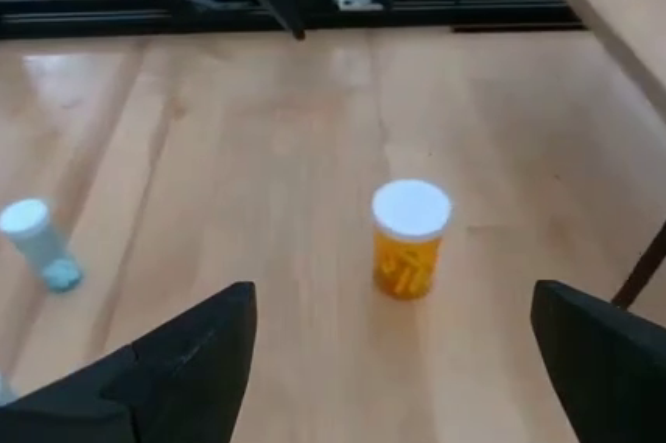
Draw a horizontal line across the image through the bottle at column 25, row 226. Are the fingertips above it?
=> no
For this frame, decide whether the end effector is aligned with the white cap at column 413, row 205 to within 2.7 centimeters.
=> no
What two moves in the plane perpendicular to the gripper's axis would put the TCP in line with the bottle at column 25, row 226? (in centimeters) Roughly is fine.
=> left: 19 centimeters, down: 5 centimeters
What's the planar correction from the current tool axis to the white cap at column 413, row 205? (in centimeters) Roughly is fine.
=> right: 3 centimeters, down: 4 centimeters
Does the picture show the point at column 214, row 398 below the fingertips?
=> yes
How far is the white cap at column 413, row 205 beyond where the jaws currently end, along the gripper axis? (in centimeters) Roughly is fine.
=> 17 centimeters
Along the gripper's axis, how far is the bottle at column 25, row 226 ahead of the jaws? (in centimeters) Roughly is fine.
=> 16 centimeters
